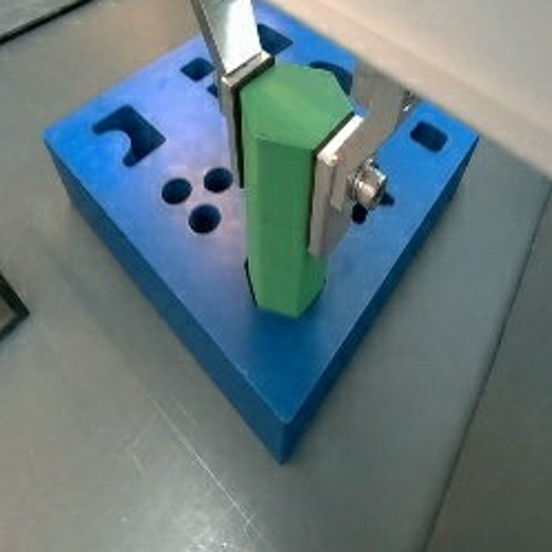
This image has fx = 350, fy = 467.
Operator: what is distance of the point at column 386, row 158 to the camera
Robot: Roughly 240 millimetres.
Operator: What is the depth separation between the point at column 524, row 446 and the point at column 76, row 320, the farther of the two?
Robot: I'd say 52 millimetres.
Operator: how far between the point at column 322, row 437 and the point at column 386, row 158
Robot: About 146 millimetres.
Operator: which is deeper the point at column 302, row 154 or the point at column 78, row 260
Robot: The point at column 78, row 260 is further.
Operator: In this picture, how far from the camera is the point at column 322, row 437?
Robot: Depth: 199 millimetres.
Operator: Please compute the straight-line distance between the point at column 154, row 54 and the point at column 78, row 260.
Robot: It comes to 228 millimetres.
